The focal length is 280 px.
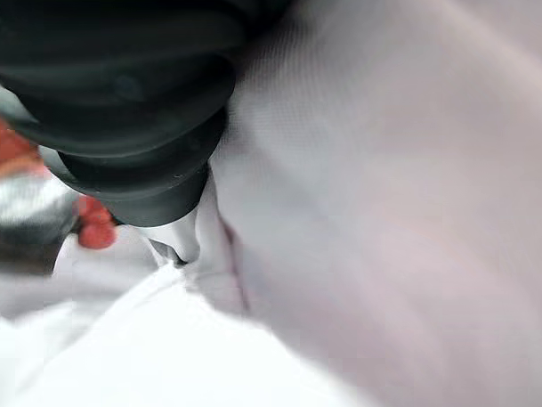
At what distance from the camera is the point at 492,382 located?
0.083m

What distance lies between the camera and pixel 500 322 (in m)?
0.074

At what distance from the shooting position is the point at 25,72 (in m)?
0.053

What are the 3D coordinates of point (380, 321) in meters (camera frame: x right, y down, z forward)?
(0.035, 0.038, 0.092)

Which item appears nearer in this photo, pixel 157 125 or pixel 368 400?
pixel 157 125

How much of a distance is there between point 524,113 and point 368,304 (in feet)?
0.204

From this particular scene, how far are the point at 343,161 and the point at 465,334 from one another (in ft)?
0.247

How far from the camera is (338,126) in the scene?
0.064m

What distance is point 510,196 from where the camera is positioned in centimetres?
6.2

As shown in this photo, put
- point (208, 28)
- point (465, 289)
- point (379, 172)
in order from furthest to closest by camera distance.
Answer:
point (465, 289) → point (379, 172) → point (208, 28)

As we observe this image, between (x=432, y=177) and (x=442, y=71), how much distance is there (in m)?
0.028

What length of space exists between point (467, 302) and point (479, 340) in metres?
0.011

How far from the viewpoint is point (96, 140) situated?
0.065m

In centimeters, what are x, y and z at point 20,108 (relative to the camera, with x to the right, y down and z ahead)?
(-5.9, -2.2, 6.5)

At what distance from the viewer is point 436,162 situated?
0.246 ft

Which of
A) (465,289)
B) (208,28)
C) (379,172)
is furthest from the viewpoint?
(465,289)

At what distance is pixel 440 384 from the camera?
10.3cm

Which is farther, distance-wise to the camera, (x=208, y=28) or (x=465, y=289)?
(x=465, y=289)

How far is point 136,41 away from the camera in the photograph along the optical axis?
4.2cm

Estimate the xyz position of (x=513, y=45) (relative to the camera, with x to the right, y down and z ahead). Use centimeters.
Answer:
(4.1, -2.7, 5.0)

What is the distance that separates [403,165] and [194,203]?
58 millimetres

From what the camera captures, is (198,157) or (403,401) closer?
(198,157)
